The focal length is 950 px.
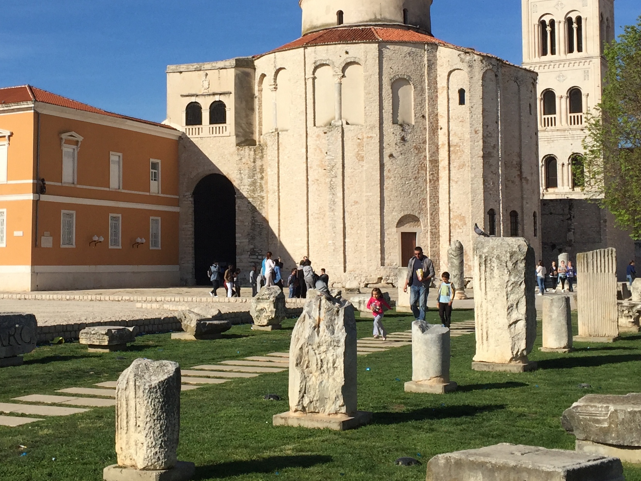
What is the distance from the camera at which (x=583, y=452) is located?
18.6 feet

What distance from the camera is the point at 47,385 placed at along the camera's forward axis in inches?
438

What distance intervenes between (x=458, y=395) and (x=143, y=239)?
31.7 m

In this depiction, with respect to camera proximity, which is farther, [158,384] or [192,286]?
[192,286]

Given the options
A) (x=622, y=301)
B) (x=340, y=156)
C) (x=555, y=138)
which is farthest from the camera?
(x=555, y=138)

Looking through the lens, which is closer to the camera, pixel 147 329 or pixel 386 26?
pixel 147 329

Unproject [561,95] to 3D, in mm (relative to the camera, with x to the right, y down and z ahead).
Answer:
(15349, -9298, 61518)

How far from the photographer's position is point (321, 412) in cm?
864

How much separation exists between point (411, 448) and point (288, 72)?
34.5 m

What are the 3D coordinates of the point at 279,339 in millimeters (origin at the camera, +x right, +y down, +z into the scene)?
(-742, 1735, 16844)

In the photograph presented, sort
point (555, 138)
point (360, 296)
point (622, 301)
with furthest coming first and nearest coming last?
point (555, 138) > point (360, 296) > point (622, 301)

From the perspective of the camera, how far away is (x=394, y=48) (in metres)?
39.9

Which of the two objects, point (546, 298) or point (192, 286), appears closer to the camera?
point (546, 298)

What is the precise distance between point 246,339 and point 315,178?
23.7m

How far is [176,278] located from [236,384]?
32122mm

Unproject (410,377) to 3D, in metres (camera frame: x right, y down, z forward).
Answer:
(1.12, 1.71, 12.20)

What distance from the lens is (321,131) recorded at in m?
40.1

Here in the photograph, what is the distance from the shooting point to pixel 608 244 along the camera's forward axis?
160ft

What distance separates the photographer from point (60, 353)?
14459 mm

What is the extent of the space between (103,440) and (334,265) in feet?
105

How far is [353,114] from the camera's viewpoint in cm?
4001

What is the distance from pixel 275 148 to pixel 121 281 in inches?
349

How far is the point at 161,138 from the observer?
4249cm
